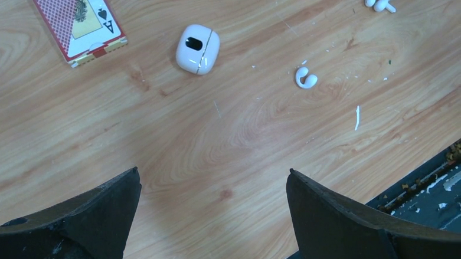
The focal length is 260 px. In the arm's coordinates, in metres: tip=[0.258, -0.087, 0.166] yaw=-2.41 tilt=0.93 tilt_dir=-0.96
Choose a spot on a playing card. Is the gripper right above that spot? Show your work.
Playing card: pixel (88, 33)
Going straight down, the gripper lands at: (191, 162)
Error right in the picture: about -0.113 m
Error up in the picture: about 0.133 m
Picture right, in the arm's axes = (cos(yaw), sin(yaw)) = (cos(-2.41), sin(-2.41)) = (-0.744, -0.668)
Picture up, in the arm's axes = (-sin(yaw), cos(yaw)) = (0.668, -0.744)
Move = error right * picture right + error up * picture up = -0.113 * (-0.744, -0.668) + 0.133 * (0.668, -0.744) = (0.173, -0.023) m
Goal = tip + move = (0.258, -0.087) + (0.173, -0.023) = (0.431, -0.110) m
Length of the move = sqrt(0.173^2 + (-0.023)^2) = 0.175 m
Lined up (within 0.02 m)? 0.175 >= 0.02, so no
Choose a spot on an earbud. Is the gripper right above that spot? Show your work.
Earbud: pixel (310, 81)
Going straight down, the gripper lands at: (191, 162)
Error right in the picture: about 0.147 m
Error up in the picture: about 0.104 m
Picture right, in the arm's axes = (cos(yaw), sin(yaw)) = (cos(-2.41), sin(-2.41)) = (-0.744, -0.668)
Picture up, in the arm's axes = (-sin(yaw), cos(yaw)) = (0.668, -0.744)
Move = error right * picture right + error up * picture up = 0.147 * (-0.744, -0.668) + 0.104 * (0.668, -0.744) = (-0.040, -0.176) m
Goal = tip + move = (0.258, -0.087) + (-0.040, -0.176) = (0.218, -0.263) m
Length of the move = sqrt((-0.040)^2 + (-0.176)^2) = 0.180 m
Lined up (within 0.02 m)? 0.180 >= 0.02, so no
